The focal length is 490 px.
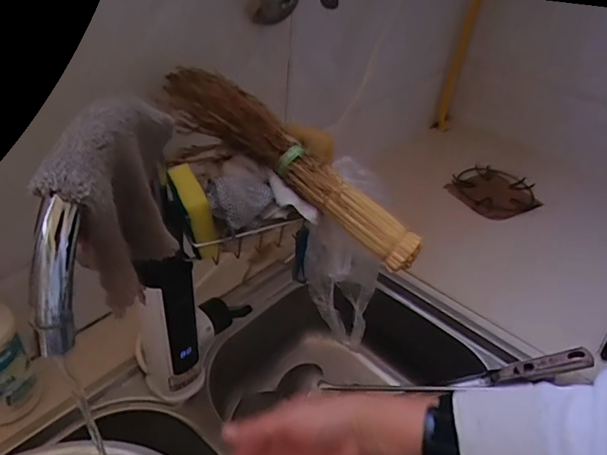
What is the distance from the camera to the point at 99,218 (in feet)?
0.896

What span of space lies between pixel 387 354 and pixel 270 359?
1.004 feet

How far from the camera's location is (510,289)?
1115mm

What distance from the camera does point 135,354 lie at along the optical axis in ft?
1.972

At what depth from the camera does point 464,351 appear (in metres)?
0.680

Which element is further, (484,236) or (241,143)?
(484,236)

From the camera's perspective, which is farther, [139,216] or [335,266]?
[335,266]

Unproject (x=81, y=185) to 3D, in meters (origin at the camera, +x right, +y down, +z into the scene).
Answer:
(-0.116, -0.022, 0.258)

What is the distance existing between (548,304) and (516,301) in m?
0.069

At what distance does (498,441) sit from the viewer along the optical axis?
34.5cm

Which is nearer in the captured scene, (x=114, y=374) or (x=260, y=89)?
(x=114, y=374)

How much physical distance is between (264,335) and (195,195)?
599 mm

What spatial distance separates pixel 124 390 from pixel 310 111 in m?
0.716

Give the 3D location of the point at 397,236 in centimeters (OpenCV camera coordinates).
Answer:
(8.2, 0.8, 43.1)

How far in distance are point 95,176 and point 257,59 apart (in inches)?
16.53

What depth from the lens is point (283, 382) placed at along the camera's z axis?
2.339ft

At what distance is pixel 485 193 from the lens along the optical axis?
3.006ft

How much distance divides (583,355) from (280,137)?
0.457 meters

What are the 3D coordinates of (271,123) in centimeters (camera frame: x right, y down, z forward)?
(-3.0, -9.8, 46.4)

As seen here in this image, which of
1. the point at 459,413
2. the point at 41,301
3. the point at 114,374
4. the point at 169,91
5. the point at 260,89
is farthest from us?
the point at 260,89

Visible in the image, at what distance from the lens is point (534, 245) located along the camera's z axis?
3.230 feet

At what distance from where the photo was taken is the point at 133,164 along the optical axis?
0.994ft

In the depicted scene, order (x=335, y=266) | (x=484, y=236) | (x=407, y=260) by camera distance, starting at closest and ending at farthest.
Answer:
1. (x=407, y=260)
2. (x=335, y=266)
3. (x=484, y=236)
